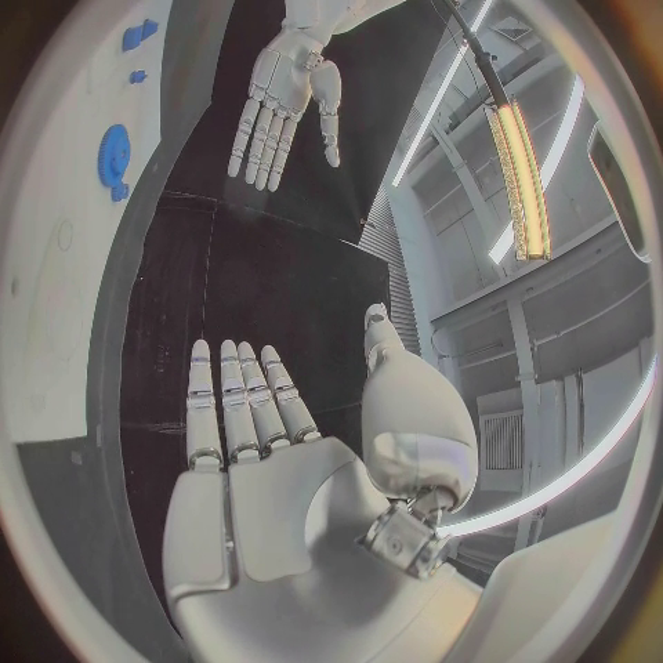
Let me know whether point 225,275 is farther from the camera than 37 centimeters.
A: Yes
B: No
A
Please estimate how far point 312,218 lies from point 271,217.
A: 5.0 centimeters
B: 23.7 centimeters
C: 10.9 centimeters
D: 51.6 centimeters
B
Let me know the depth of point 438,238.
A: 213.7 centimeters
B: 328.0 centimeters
A
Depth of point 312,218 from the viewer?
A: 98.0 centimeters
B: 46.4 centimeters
A
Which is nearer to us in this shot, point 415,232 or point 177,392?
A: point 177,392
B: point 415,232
A
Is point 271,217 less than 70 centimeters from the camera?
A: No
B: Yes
A
